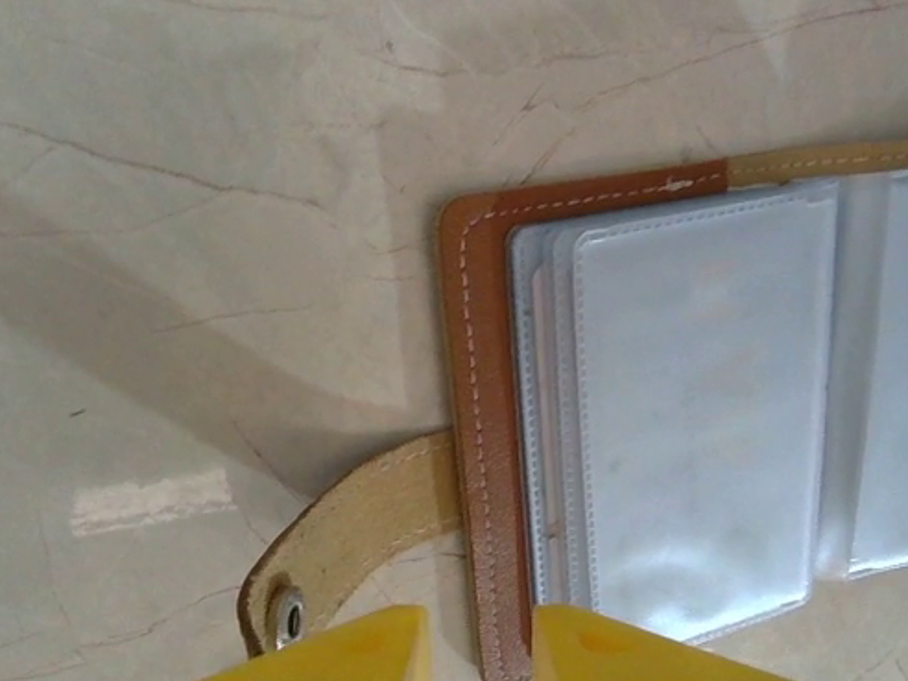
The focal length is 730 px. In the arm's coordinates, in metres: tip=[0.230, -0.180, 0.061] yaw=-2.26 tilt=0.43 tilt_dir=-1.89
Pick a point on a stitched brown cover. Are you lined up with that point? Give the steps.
Stitched brown cover: at (475, 227)
Where the gripper would land: (388, 502)
Gap right in the picture ≈ 0.017 m
Gap up in the picture ≈ 0.047 m
Picture right, in the arm's axes = (cos(yaw), sin(yaw)) = (cos(-2.26), sin(-2.26)) = (-0.636, -0.772)
Picture up, in the arm's axes = (-sin(yaw), cos(yaw)) = (0.772, -0.636)
Move = gap right × picture right + gap up × picture up = 0.017 × (-0.636, -0.772) + 0.047 × (0.772, -0.636) = (0.025, -0.043) m
Goal = tip + move = (0.230, -0.180) + (0.025, -0.043) = (0.255, -0.223) m
Length of the move = √(0.025² + (-0.043)²) = 0.050 m
Lined up (within 0.02 m)? 0.050 ≥ 0.02, so no
